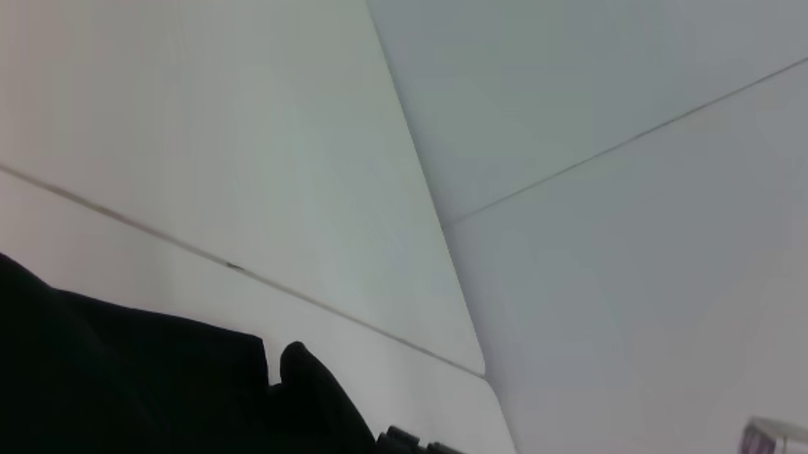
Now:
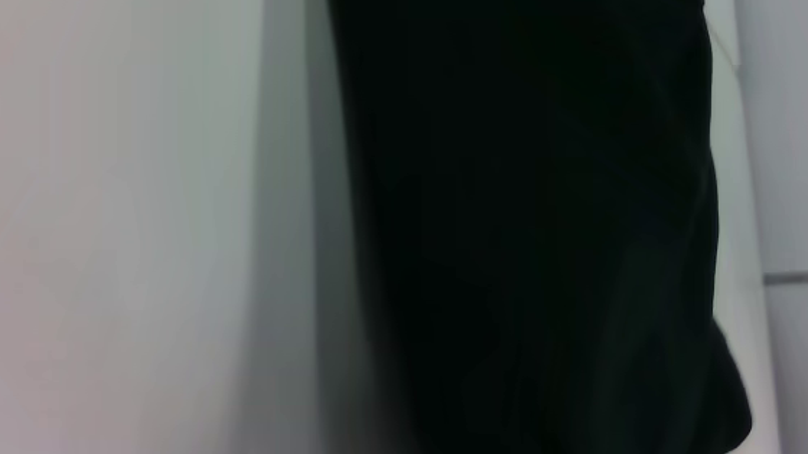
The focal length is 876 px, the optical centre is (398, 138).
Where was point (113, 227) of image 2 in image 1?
out of view
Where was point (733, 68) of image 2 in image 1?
[482, 384]
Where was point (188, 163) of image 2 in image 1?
out of view
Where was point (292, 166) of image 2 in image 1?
out of view
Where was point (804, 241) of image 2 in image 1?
out of view
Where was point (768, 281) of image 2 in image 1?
out of view
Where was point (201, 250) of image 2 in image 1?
out of view
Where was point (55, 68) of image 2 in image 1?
out of view
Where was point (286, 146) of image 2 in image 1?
out of view
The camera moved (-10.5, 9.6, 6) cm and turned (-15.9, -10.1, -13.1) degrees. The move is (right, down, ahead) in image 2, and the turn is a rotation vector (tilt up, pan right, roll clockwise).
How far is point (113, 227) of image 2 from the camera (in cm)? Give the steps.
Match in image 1: out of view, so can't triangulate
Estimated depth ≈ 15.4 cm
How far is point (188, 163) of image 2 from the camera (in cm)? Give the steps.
Match in image 1: out of view, so can't triangulate
Estimated depth ≈ 17.2 cm
